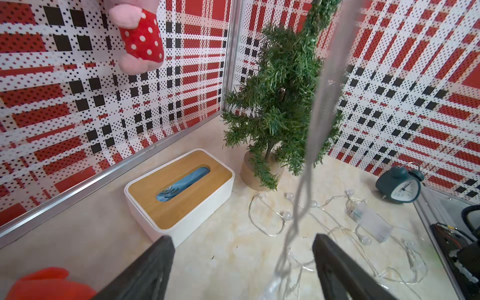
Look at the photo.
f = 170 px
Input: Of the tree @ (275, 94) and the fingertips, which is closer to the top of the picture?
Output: The tree @ (275, 94) is closer to the top edge than the fingertips.
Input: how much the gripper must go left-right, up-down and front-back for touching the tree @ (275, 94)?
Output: That's 0.065 metres to the right, 0.027 metres up and 0.275 metres forward.
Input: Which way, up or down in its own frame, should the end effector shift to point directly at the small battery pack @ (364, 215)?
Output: In the gripper's frame, the vertical direction toward the small battery pack @ (364, 215) is down.
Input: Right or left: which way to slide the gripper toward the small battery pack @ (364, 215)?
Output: It's right for the small battery pack @ (364, 215).
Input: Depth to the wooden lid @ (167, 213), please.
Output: I'd estimate 0.272 metres.
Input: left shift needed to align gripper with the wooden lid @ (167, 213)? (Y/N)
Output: Y
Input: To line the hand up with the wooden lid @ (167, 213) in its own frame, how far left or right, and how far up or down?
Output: Aligning the claw with the wooden lid @ (167, 213) in the end effector's frame takes 0.121 metres to the left and 0.122 metres down.
